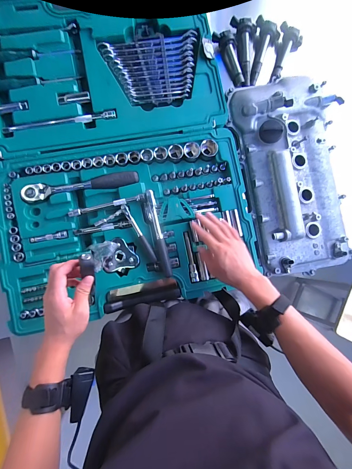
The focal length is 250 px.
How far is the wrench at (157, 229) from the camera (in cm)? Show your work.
Edges: (147, 190), (168, 277)
True size parallel to the image plane: about 19.8 cm
Size in pixels = sqrt((168 - 147)^2 + (277 - 190)^2) = 89 px
Distance from the camera = focal length * true size / size in pixels = 250 * 19.8 / 89 = 55.6 cm
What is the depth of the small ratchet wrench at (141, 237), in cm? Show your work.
Edges: (122, 204), (155, 263)
True size parallel to the image plane: about 14.9 cm
Size in pixels = sqrt((155 - 122)^2 + (263 - 204)^2) = 68 px
Distance from the camera = focal length * true size / size in pixels = 250 * 14.9 / 68 = 54.8 cm
